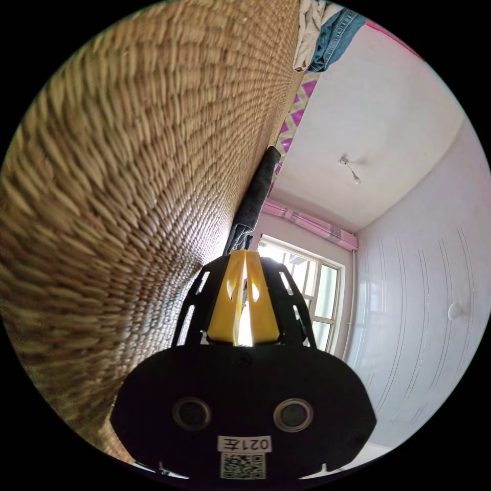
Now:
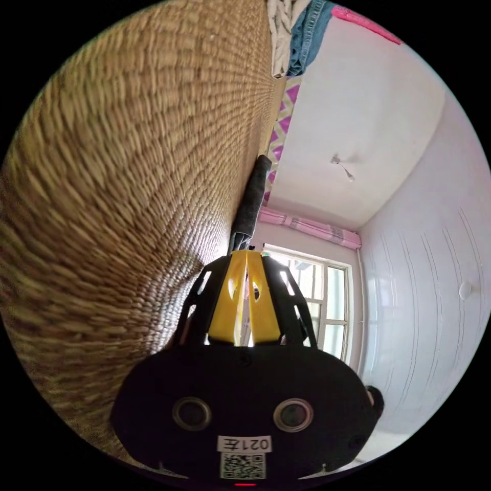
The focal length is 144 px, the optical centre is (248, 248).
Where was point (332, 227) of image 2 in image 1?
[331, 226]
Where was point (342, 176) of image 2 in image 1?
[349, 177]
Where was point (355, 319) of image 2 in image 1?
[342, 320]
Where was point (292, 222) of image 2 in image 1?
[292, 216]
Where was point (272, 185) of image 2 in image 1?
[276, 177]
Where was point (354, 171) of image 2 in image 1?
[361, 173]
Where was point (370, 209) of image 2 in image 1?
[371, 214]
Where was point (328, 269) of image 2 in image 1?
[322, 267]
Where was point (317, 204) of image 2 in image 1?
[320, 202]
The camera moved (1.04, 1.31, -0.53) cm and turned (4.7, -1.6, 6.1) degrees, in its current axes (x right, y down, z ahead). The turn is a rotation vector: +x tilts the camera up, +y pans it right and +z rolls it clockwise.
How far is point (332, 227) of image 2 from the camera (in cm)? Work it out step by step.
Same point in image 1: (331, 226)
Lens distortion: too large to triangulate
Estimated depth ~ 270.5 cm
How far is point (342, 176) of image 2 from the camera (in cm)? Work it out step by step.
Same point in image 1: (349, 177)
Lens distortion: too large to triangulate
Estimated depth ~ 192.4 cm
